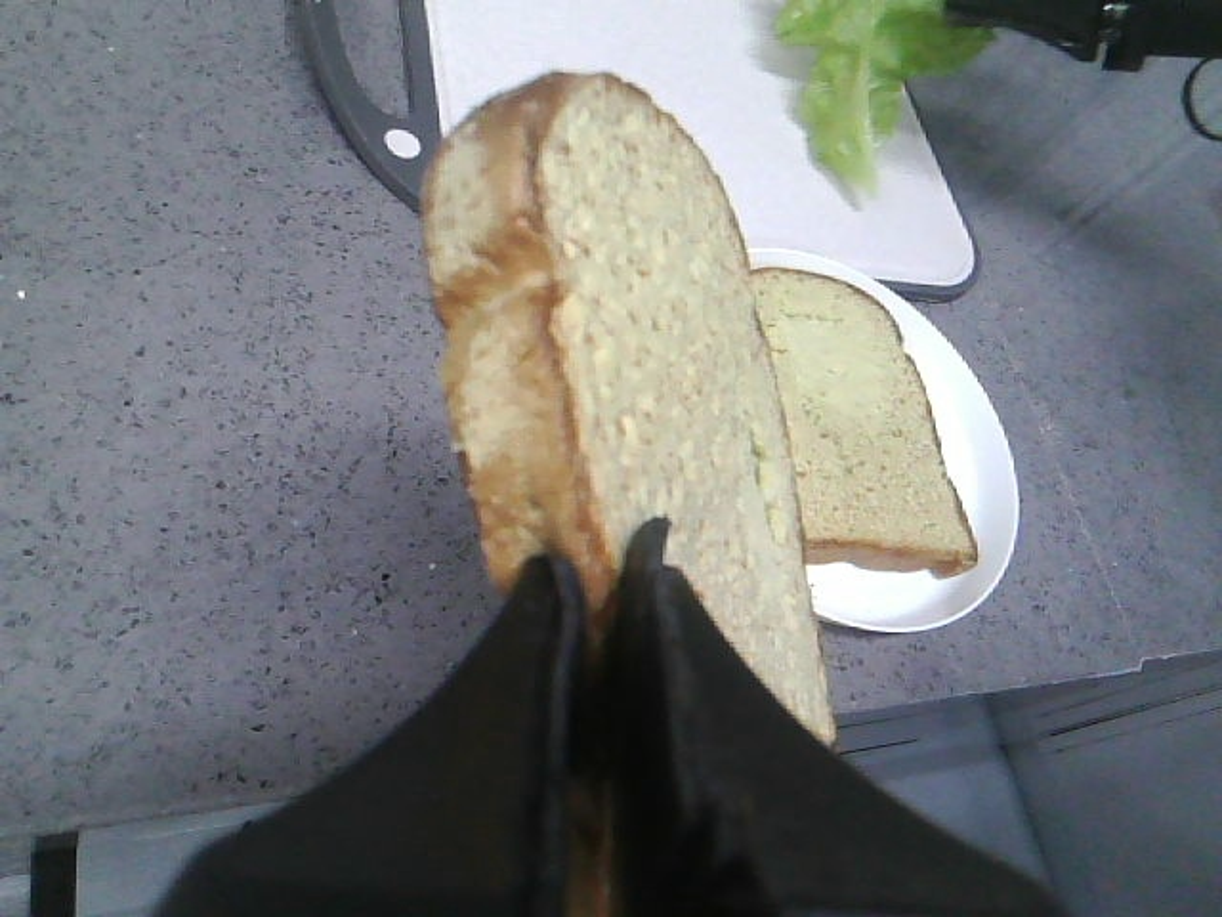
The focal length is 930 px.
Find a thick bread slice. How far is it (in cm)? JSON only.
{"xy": [875, 491], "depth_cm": 38.5}
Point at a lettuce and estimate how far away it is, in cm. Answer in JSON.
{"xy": [871, 42], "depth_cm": 49.4}
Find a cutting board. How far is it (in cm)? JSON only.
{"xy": [711, 62], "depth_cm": 52.0}
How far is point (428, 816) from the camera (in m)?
0.063
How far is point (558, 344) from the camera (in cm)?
11.7
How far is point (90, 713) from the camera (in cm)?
26.2
